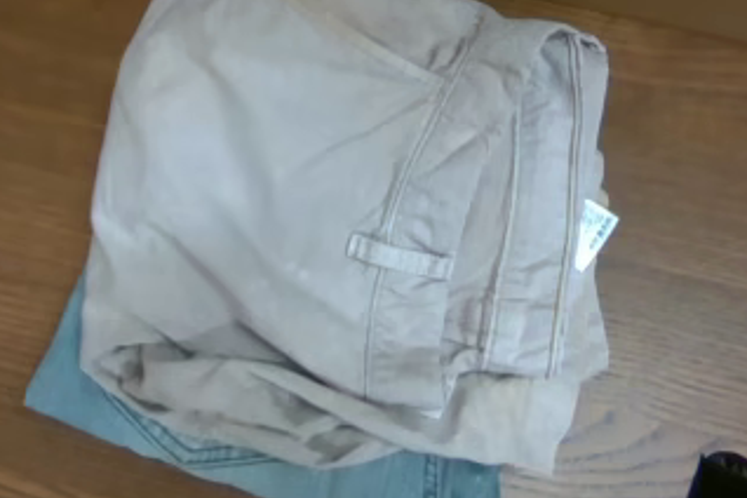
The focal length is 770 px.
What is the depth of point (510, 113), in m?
0.397
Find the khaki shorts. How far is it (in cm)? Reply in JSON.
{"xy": [327, 210], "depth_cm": 40.1}
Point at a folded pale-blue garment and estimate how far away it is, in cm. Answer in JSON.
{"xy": [278, 468], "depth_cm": 39.8}
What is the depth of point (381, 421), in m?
0.381
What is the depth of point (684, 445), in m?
0.433
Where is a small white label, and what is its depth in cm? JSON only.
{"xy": [597, 233], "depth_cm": 42.0}
